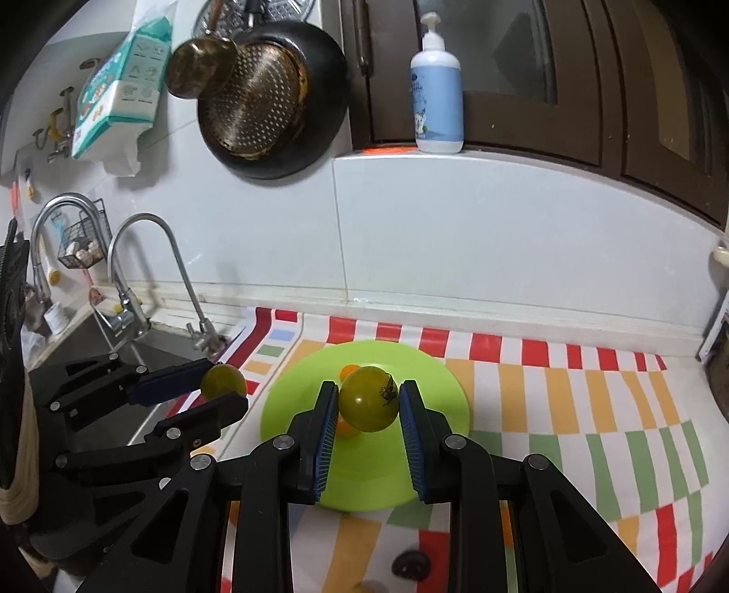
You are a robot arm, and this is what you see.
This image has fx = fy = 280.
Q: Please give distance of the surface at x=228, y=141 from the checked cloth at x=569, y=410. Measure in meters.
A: The vector from the surface at x=228, y=141 to the checked cloth at x=569, y=410 has a length of 0.530 meters.
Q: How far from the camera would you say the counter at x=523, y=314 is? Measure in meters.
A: The counter at x=523, y=314 appears at a camera distance of 0.348 meters.
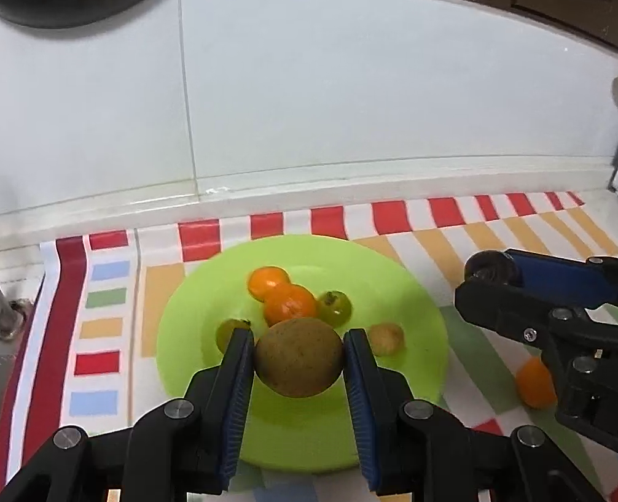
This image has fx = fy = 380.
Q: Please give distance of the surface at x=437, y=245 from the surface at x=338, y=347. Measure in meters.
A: The vector from the surface at x=437, y=245 to the surface at x=338, y=347 has a length of 0.305 meters.
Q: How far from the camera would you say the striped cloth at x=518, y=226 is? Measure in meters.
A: The striped cloth at x=518, y=226 appears at a camera distance of 0.428 meters.
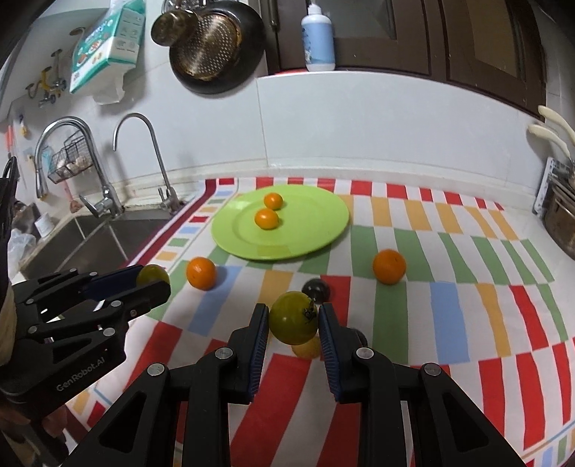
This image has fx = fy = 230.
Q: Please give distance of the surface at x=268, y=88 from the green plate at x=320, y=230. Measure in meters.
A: The vector from the surface at x=268, y=88 to the green plate at x=320, y=230 has a length of 0.310 meters.
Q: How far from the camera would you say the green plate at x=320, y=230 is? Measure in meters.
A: The green plate at x=320, y=230 appears at a camera distance of 0.328 meters.
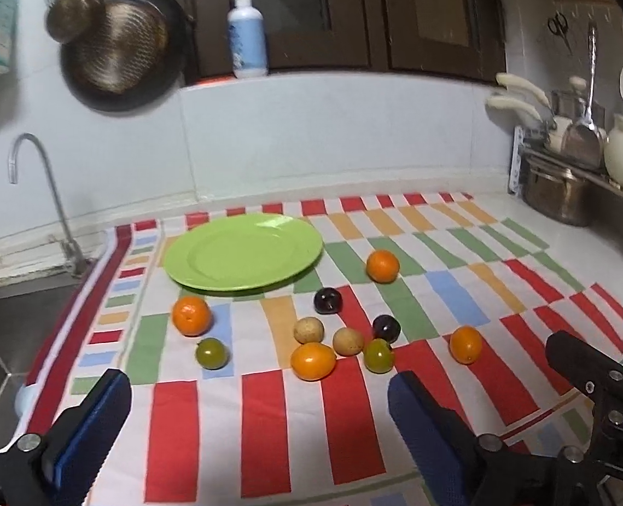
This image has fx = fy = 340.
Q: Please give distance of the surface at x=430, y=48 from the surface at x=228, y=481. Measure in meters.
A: The vector from the surface at x=430, y=48 to the surface at x=228, y=481 has a length of 0.807 meters.
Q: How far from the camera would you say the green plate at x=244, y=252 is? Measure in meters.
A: The green plate at x=244, y=252 appears at a camera distance of 0.463 meters.
